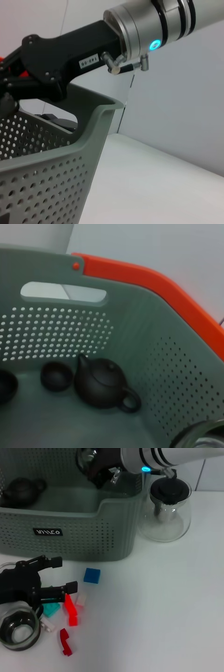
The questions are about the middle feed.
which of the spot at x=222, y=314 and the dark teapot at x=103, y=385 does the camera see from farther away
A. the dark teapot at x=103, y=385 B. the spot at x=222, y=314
A. the dark teapot at x=103, y=385
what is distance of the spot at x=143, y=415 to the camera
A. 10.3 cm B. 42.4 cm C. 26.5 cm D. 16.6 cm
B. 42.4 cm
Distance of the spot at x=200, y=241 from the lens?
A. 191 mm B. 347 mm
B. 347 mm
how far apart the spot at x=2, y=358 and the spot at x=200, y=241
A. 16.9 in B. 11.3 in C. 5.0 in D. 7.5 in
B. 11.3 in
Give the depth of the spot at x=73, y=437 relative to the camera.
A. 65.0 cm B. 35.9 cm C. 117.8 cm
B. 35.9 cm
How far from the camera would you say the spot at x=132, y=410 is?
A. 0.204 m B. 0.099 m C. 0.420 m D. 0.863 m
C. 0.420 m
